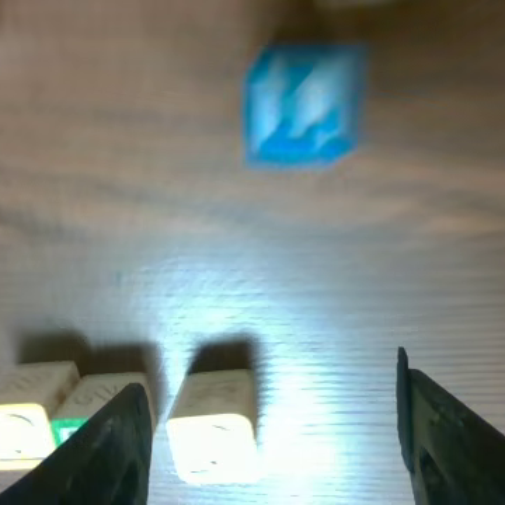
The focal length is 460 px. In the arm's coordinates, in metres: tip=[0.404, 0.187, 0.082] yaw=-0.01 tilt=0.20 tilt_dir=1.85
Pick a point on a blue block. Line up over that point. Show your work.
Blue block: pixel (306, 77)
Spot straight below the gripper: (277, 284)
Error right in the image ≈ 0.008 m
Error up in the image ≈ 0.074 m
Image right, in the arm's axes = (cos(yaw), sin(yaw)) = (cos(-0.01), sin(-0.01)) = (1.000, -0.010)
Image up, in the arm's axes = (-sin(yaw), cos(yaw)) = (0.010, 1.000)
Move = error right × image right + error up × image up = 0.008 × (1.000, -0.010) + 0.074 × (0.010, 1.000) = (0.009, 0.074) m
Goal = tip + move = (0.404, 0.187) + (0.009, 0.074) = (0.413, 0.261) m
Distance to move = √(0.009² + 0.074²) = 0.075 m
Already lined up (within 0.02 m)? 0.075 ≥ 0.02, so no
